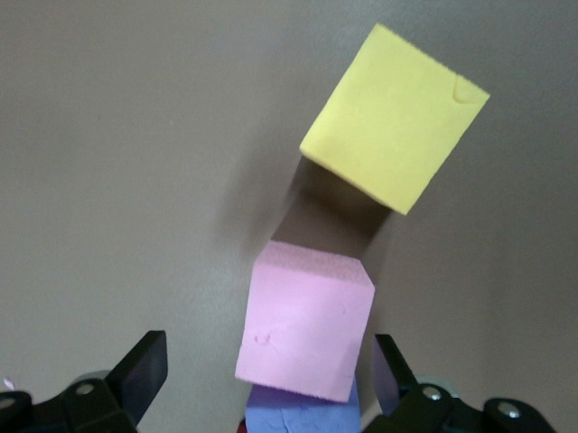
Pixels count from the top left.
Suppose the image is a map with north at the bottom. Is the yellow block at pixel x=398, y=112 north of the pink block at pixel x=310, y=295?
no
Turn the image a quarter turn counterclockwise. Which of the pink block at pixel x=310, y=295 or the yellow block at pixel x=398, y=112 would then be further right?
the pink block
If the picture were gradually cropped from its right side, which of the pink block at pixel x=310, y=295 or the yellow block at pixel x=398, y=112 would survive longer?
the pink block
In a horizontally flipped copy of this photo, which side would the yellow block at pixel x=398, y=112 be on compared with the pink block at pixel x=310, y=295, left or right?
left
